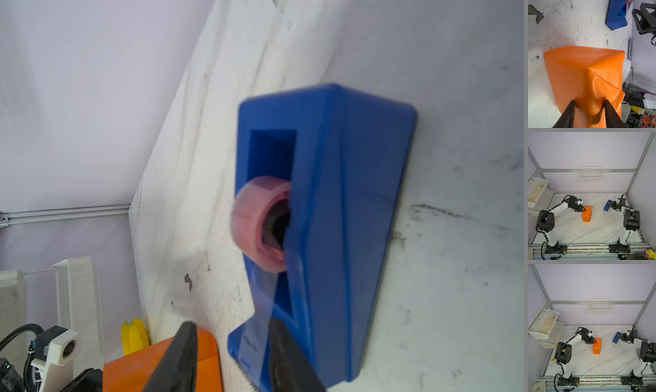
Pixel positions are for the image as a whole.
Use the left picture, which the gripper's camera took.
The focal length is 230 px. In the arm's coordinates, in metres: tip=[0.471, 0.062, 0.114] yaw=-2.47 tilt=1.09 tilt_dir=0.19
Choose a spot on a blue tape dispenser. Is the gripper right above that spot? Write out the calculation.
Blue tape dispenser: pixel (350, 214)
Spot straight below the gripper: (291, 307)
Offset right in the image ≈ 0.023 m
Offset up in the image ≈ 0.045 m
Image right, in the arm's axes = (cos(yaw), sin(yaw)) = (cos(-2.47), sin(-2.47)) = (-0.783, -0.622)
Image up, in the arm's axes = (-sin(yaw), cos(yaw)) = (0.622, -0.783)
Move = offset right * image right + offset up * image up = 0.023 * (-0.783, -0.622) + 0.045 * (0.622, -0.783) = (0.010, -0.050) m
Goal = tip + move = (0.471, 0.062) + (0.010, -0.050) = (0.481, 0.012) m
Length of the move = sqrt(0.010^2 + (-0.050)^2) = 0.051 m
Lined up (within 0.02 m)? 0.051 >= 0.02, so no
